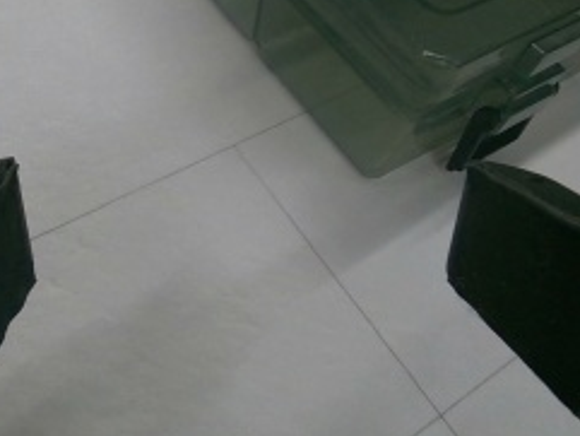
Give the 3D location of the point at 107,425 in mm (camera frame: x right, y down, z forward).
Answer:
(-42, 48, 114)

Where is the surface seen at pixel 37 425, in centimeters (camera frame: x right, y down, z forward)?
(-5.7, 4.7, 11.0)

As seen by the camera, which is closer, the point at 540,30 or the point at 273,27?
the point at 540,30

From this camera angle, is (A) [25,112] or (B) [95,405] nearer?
(B) [95,405]

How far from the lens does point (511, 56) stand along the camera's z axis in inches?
5.57

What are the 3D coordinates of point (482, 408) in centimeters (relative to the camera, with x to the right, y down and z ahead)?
(4.7, 4.7, 13.7)

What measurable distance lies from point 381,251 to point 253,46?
85 mm

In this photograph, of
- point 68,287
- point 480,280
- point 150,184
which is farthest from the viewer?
point 150,184

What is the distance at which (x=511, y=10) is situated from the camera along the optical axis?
0.142 meters

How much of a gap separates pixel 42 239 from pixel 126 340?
3.7 cm

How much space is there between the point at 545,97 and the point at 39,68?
0.499 ft

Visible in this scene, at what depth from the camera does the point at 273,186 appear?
0.157 m

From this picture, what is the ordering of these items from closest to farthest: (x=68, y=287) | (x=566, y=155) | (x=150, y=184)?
(x=68, y=287), (x=150, y=184), (x=566, y=155)

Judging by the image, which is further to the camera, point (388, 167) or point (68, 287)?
point (388, 167)

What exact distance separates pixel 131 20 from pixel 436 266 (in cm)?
13.0

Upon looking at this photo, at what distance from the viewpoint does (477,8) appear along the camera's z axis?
5.47 inches

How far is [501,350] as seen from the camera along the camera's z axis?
14.7cm

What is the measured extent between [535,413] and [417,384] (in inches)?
1.18

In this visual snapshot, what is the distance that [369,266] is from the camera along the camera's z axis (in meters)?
0.151

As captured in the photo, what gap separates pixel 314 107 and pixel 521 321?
0.101 metres

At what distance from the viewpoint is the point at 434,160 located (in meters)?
0.175

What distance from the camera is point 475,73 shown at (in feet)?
0.440

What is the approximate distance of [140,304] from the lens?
130 millimetres
